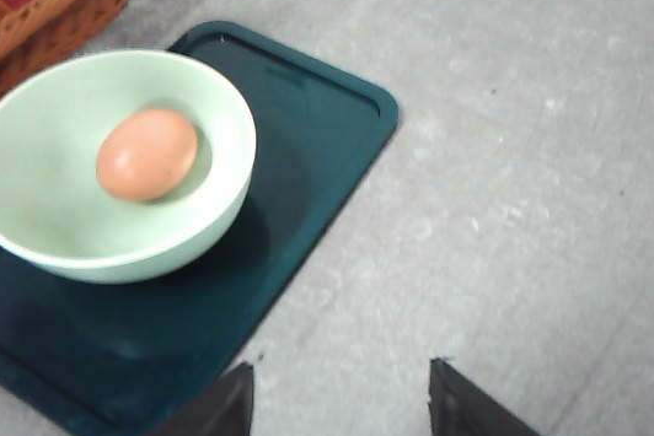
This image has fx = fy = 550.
<question>If you resized a life-size image of the egg near (146, 157) to match the actual dimensions of the bowl near (33, 194), would you be shrinking it?</question>
<answer>no</answer>
<question>If a label said the bowl near (33, 194) is shorter than the egg near (146, 157), would the label be inaccurate?</question>
<answer>yes</answer>
<question>Which side should I shove the bowl near (33, 194) from, right or left, so it slides out of the frame across the more distant side edge?</question>
<answer>left</answer>
